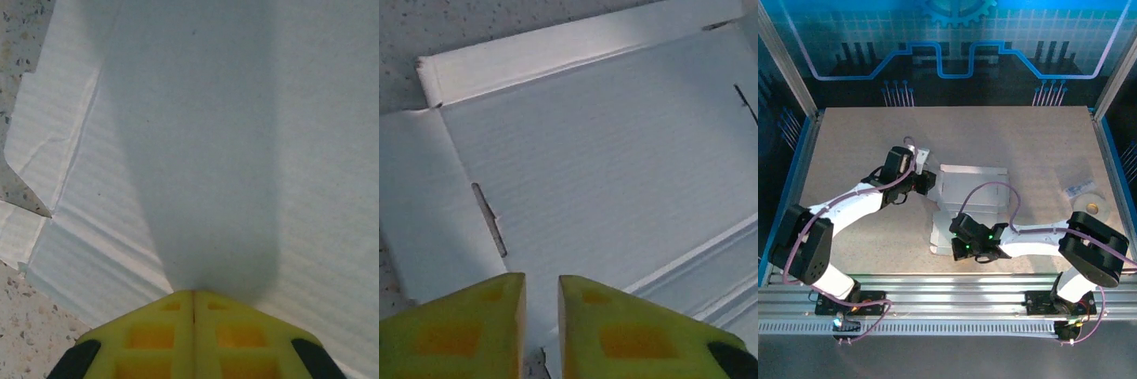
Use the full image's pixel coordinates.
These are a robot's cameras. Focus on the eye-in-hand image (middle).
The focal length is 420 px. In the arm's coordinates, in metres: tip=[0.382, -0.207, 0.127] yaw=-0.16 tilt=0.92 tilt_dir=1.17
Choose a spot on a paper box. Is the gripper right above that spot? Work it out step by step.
Paper box: at (622, 164)
Going straight down, the gripper lands at: (468, 311)
Error right in the image ≈ 0.082 m
Error up in the image ≈ 0.080 m
Image right, in the arm's axes = (cos(yaw), sin(yaw)) = (cos(-0.16), sin(-0.16)) = (0.987, -0.159)
Image up, in the arm's axes = (-sin(yaw), cos(yaw)) = (0.159, 0.987)
Move = error right * image right + error up * image up = 0.082 * (0.987, -0.159) + 0.080 * (0.159, 0.987) = (0.094, 0.066) m
Target = tip + move = (0.382, -0.207) + (0.094, 0.066) = (0.476, -0.141) m
Length of the move = sqrt(0.094^2 + 0.066^2) = 0.115 m
Lined up (within 0.02 m)? 0.115 >= 0.02, so no
